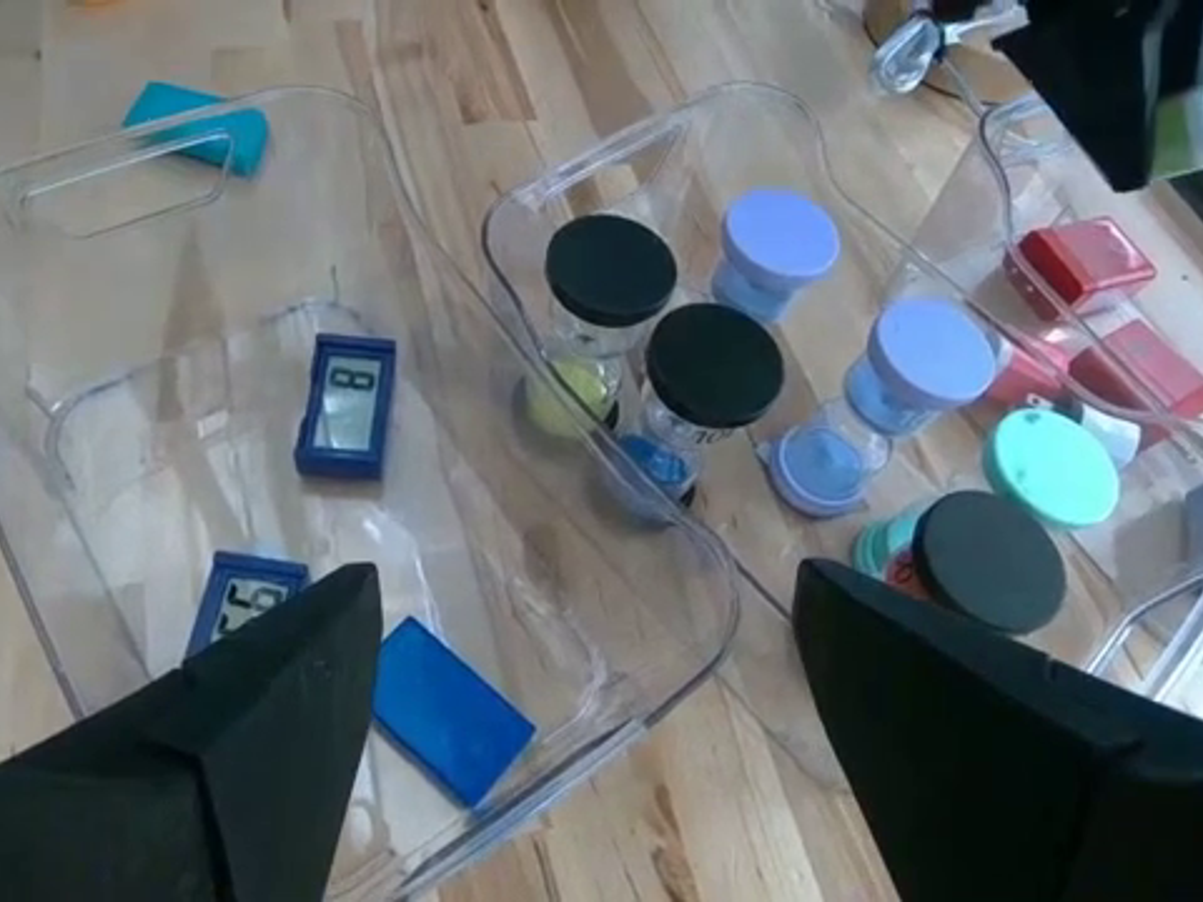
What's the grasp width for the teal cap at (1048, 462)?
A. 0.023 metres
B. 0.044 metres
B.
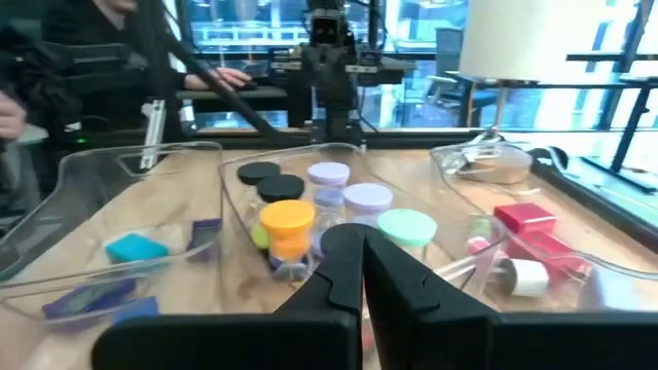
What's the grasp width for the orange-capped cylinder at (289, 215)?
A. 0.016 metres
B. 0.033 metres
B.
